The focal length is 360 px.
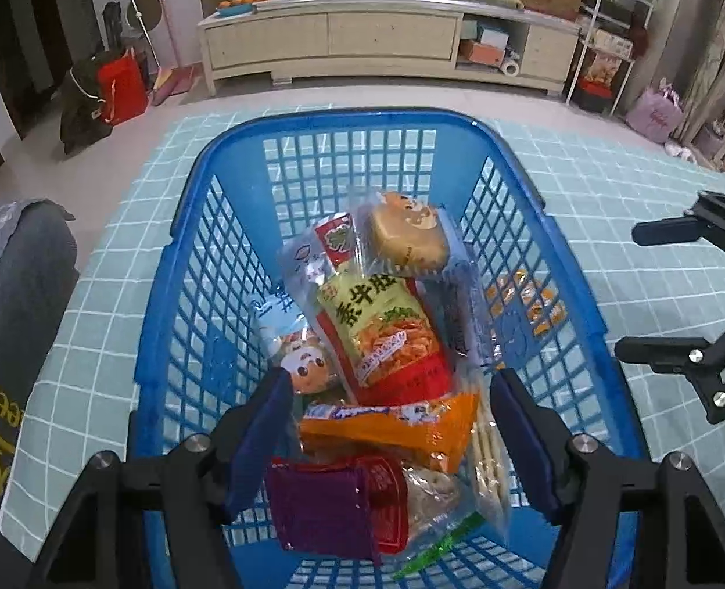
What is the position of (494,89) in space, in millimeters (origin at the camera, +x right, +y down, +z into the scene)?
(579, -919, 1326)

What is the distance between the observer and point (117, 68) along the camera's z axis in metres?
1.08

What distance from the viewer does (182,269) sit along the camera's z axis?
0.452 feet

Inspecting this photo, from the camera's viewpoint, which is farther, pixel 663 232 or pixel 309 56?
pixel 309 56

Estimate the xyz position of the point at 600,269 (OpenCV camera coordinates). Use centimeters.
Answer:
(22.4, -2.1, 28.1)

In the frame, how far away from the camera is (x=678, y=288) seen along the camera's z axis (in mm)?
267

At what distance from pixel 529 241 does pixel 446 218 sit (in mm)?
58

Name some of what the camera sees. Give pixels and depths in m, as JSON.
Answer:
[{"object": "long cream cabinet", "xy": [383, 36], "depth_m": 1.151}, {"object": "pale teal grid-patterned cloth", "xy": [587, 167], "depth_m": 0.368}]

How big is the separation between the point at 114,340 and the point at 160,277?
177mm

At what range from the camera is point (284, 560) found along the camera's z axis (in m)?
0.15

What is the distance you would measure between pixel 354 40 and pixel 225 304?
141.7cm

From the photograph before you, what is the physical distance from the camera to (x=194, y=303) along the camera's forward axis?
148 mm

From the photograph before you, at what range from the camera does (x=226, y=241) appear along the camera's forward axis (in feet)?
0.63

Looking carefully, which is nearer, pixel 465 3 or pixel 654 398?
pixel 654 398

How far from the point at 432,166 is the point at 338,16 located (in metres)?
1.31

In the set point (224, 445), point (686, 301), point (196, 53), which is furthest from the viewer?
point (196, 53)

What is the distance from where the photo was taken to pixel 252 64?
1230 mm

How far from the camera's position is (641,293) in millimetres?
265
